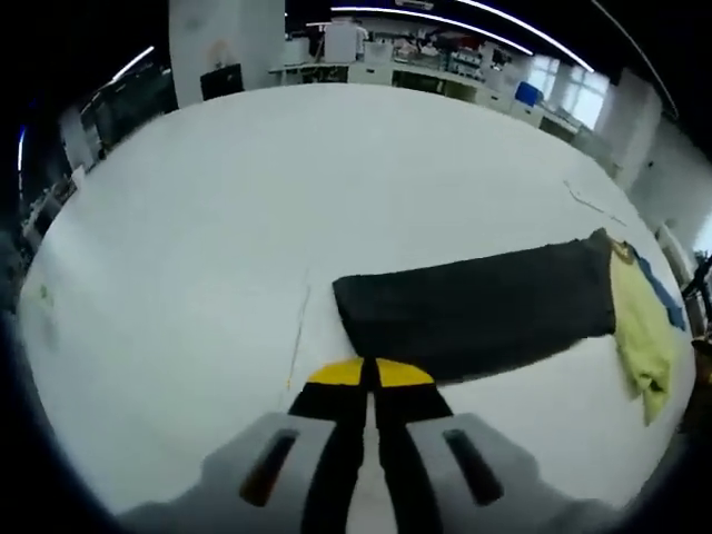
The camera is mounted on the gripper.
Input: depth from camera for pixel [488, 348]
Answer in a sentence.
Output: The distance from the camera to pixel [488, 348] is 145 millimeters.
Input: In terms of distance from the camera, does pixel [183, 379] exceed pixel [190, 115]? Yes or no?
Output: No
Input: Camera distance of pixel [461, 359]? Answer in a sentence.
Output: Seen from the camera, pixel [461, 359] lies at a depth of 141 millimeters.
